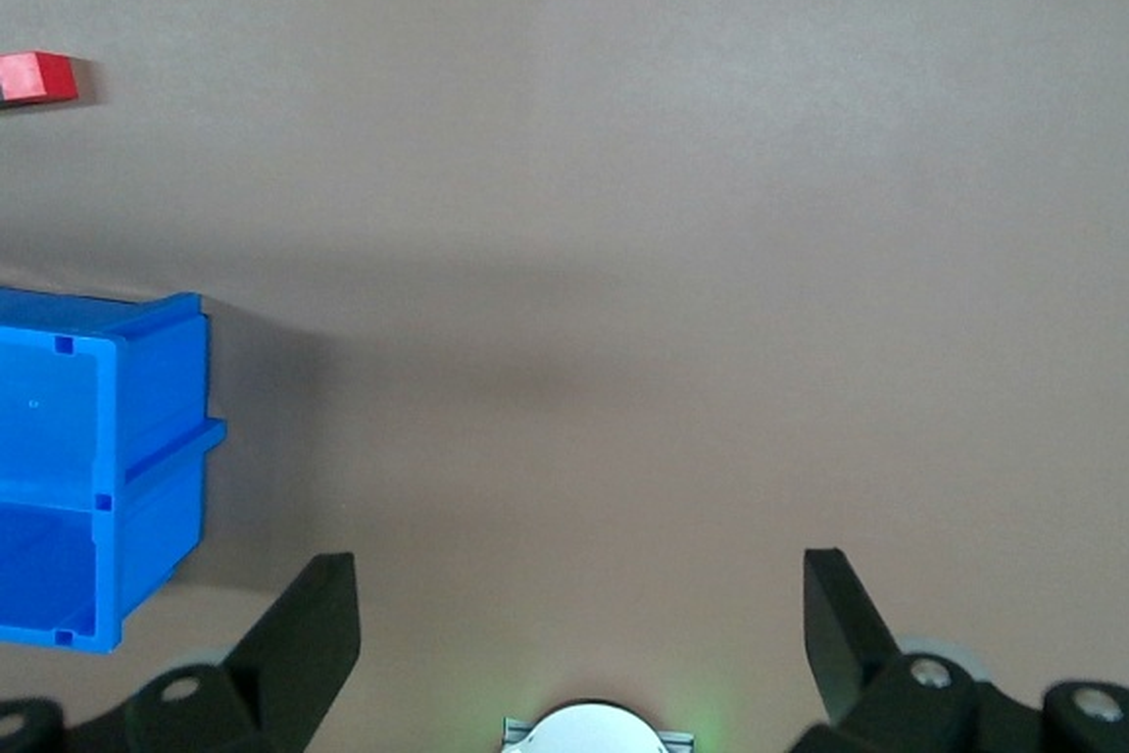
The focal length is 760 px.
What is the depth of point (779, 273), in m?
0.65
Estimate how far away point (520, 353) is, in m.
0.68
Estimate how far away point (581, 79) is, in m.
0.63
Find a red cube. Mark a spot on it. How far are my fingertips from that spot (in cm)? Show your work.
Where the fingertips would meet: pixel (582, 561), depth ~ 16.4 cm
Red cube: pixel (36, 77), depth ~ 61.7 cm
Ahead = object depth - fingertip depth = 61.7 - 16.4 = 45.3 cm
Right of the fingertips ~ -47.9 cm
Down from the fingertips ~ -23.1 cm
Total distance = sqrt(ahead**2 + right**2 + down**2) = sqrt(45.3**2 + (-47.9)**2 + (-23.1)**2) = 69.9 cm
